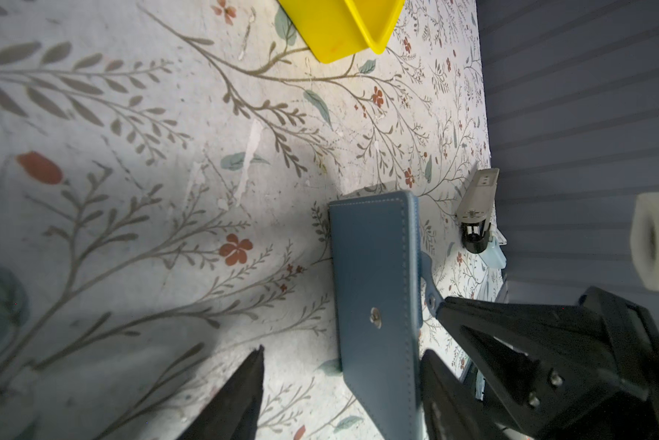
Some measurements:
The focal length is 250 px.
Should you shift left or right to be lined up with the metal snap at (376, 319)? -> right
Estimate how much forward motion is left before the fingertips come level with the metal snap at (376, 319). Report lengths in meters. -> 0.02
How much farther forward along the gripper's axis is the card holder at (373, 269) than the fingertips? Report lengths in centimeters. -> 3
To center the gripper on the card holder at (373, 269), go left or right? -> right
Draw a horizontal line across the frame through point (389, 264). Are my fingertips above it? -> no
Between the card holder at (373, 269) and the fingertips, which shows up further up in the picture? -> the card holder at (373, 269)
